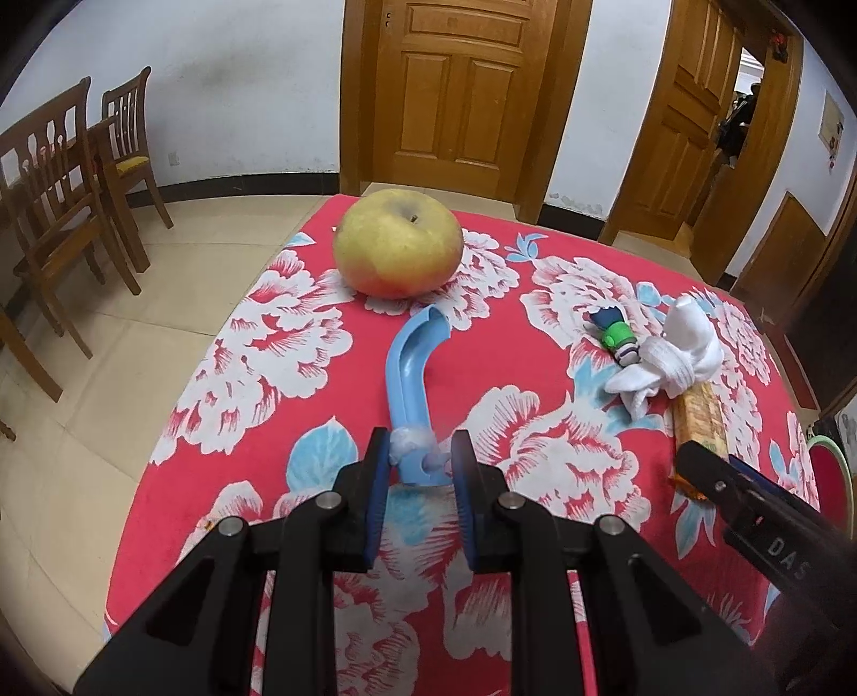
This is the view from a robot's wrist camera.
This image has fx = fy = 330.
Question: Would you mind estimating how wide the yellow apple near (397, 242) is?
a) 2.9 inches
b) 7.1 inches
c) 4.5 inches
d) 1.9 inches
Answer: a) 2.9 inches

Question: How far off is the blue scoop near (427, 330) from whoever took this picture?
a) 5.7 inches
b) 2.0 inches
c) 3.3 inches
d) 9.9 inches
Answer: a) 5.7 inches

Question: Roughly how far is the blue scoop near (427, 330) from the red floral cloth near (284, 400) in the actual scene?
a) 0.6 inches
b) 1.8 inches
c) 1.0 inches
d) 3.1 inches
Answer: d) 3.1 inches

